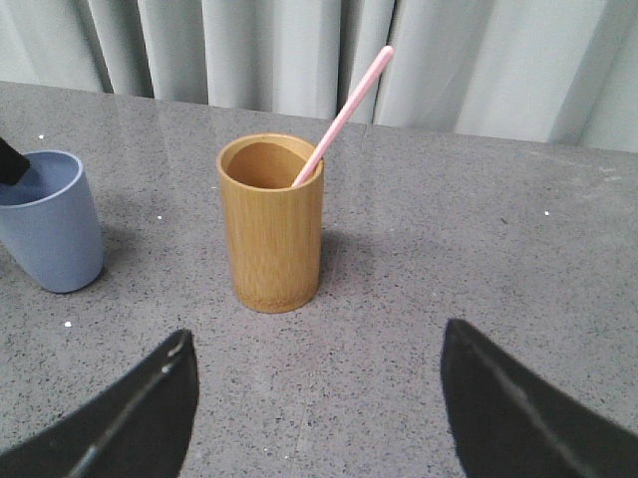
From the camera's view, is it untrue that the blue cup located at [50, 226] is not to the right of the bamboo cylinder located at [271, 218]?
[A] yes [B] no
B
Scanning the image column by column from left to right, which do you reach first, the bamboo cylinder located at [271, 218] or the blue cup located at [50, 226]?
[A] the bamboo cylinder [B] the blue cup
B
